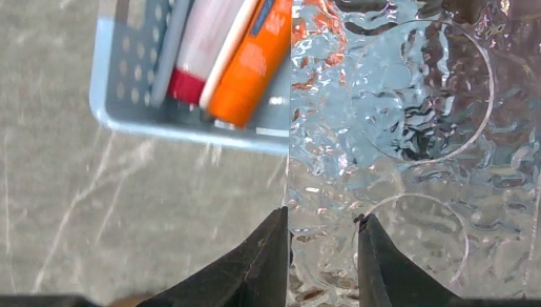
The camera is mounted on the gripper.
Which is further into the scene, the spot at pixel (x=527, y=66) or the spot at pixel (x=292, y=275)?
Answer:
spot at pixel (x=292, y=275)
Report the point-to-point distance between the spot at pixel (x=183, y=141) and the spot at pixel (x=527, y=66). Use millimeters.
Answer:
283
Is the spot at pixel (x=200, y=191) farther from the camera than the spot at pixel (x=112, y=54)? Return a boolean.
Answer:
True
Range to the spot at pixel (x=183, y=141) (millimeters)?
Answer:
364
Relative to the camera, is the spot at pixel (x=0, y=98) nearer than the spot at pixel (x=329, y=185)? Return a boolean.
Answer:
False
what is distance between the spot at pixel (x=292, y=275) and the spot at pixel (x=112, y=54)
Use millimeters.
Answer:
200
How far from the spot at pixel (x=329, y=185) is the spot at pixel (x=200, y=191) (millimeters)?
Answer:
236
